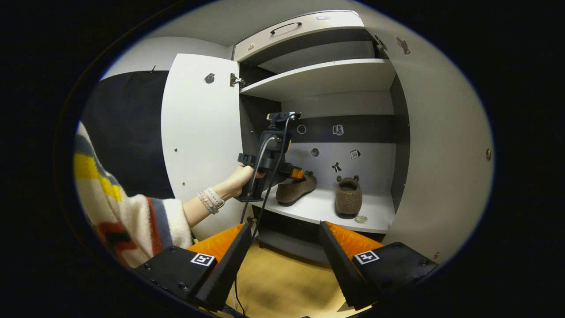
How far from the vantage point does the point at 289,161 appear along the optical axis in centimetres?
68.4

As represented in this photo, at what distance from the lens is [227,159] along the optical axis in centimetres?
42.1

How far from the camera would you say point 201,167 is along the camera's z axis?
347 millimetres

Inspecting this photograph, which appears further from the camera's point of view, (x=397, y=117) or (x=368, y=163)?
(x=368, y=163)

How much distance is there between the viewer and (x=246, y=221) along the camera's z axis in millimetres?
476

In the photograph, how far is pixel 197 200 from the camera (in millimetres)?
264

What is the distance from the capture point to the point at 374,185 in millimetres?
482

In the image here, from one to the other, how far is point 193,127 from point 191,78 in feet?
0.591

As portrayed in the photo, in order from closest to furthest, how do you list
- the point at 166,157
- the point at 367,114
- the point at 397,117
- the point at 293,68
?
the point at 166,157, the point at 397,117, the point at 367,114, the point at 293,68

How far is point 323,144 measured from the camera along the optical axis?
57.1cm

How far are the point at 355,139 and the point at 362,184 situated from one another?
8.38 inches

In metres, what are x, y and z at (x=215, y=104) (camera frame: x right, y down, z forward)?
(-0.210, -0.202, 0.365)

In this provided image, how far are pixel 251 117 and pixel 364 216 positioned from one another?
0.539m

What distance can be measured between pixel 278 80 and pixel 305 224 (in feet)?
2.180

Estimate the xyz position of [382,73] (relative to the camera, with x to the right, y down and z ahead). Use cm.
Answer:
(28.8, -29.3, 25.0)

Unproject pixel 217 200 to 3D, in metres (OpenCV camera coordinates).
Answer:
(-0.145, 0.095, 0.275)

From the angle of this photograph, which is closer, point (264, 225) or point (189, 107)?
point (189, 107)

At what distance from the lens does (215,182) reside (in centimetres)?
38.6

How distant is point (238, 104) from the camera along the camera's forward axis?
1.422 ft

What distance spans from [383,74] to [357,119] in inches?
9.38

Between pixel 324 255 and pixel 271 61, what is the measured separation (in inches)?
35.08

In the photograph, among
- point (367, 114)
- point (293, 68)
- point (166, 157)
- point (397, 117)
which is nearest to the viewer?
point (166, 157)

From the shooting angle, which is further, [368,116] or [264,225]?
[264,225]
